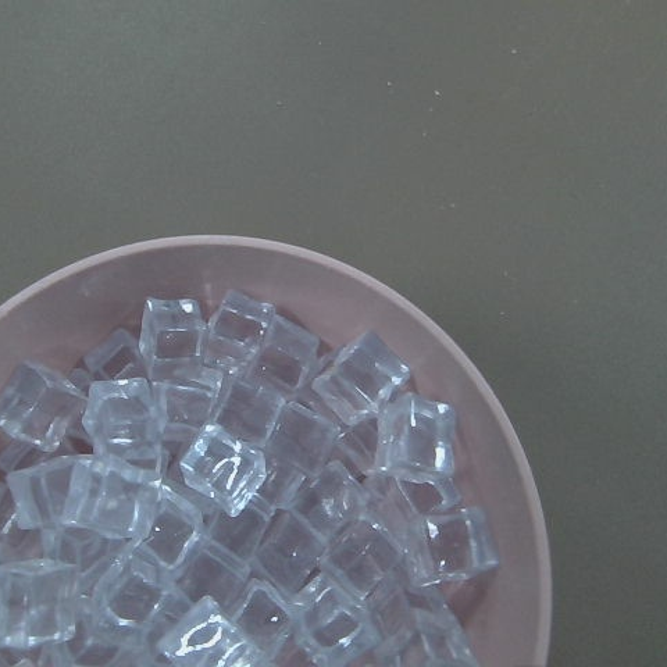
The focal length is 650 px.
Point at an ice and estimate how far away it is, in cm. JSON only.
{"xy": [36, 406], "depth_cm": 22.1}
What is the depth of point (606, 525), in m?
0.283
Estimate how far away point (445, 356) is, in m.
0.202
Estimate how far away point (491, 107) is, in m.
0.334
